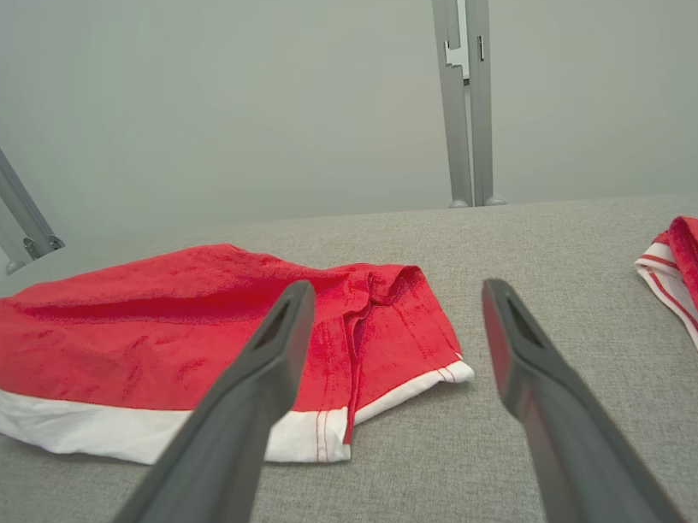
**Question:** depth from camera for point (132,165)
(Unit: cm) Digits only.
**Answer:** 90.4

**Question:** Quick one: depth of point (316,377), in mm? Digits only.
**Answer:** 270

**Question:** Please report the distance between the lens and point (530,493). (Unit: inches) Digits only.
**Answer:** 7.5

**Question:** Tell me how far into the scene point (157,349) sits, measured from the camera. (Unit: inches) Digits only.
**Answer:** 11.2

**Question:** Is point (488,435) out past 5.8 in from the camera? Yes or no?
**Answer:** yes

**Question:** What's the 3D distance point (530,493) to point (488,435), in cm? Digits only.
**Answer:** 3.4

